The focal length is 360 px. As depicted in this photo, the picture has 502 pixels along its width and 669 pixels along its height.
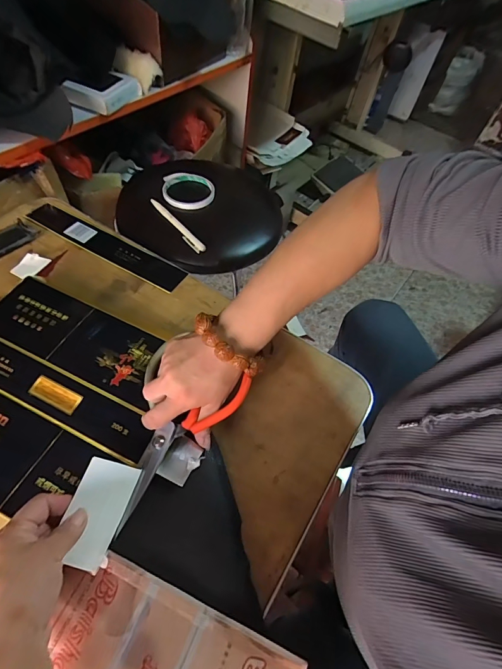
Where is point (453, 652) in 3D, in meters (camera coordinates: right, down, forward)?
(0.097, 0.153, 0.174)

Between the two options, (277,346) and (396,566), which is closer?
(396,566)

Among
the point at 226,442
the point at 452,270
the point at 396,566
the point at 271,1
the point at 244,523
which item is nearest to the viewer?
the point at 396,566

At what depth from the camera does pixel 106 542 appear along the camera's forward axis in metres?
0.319

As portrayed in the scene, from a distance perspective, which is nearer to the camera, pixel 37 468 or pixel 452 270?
pixel 452 270

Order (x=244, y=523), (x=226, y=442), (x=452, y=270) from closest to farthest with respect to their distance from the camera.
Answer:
(x=452, y=270), (x=244, y=523), (x=226, y=442)

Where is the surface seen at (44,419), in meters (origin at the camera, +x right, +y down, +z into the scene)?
(-0.215, 0.089, 0.378)

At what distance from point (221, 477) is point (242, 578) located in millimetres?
87

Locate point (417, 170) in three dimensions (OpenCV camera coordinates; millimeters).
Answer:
(133, -131, 290)

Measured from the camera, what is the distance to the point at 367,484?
271 millimetres

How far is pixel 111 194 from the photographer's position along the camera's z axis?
2.238ft

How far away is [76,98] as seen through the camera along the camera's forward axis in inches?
23.75

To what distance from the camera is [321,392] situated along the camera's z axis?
0.432 meters

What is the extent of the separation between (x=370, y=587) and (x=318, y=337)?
3.118 ft

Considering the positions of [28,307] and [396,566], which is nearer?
[396,566]

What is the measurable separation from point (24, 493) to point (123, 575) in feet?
0.400

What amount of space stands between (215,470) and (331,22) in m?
0.806

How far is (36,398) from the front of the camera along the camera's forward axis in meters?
0.387

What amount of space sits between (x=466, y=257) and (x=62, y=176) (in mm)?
656

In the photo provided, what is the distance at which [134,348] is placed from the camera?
0.424 metres

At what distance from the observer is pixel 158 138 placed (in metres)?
0.908

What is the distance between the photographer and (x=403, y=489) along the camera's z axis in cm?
23.7

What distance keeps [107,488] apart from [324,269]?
0.921 feet
